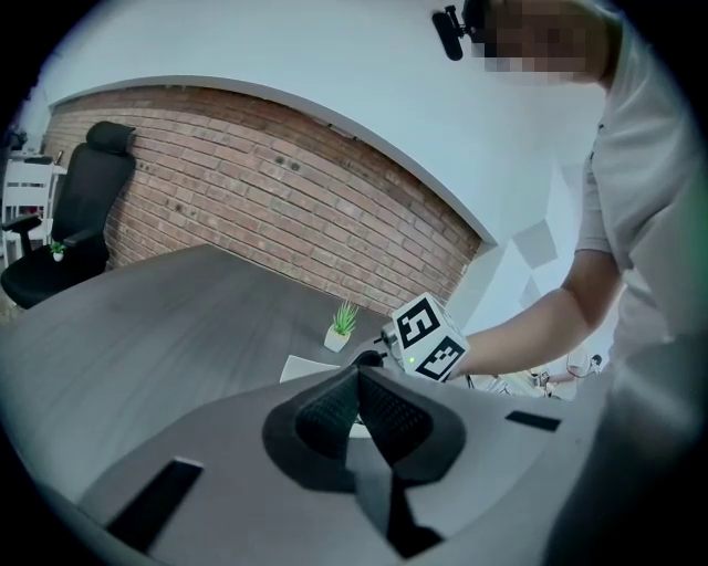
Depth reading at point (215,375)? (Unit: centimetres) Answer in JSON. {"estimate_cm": 19.0}
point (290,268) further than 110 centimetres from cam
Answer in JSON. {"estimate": false}
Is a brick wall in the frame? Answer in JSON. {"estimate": true}
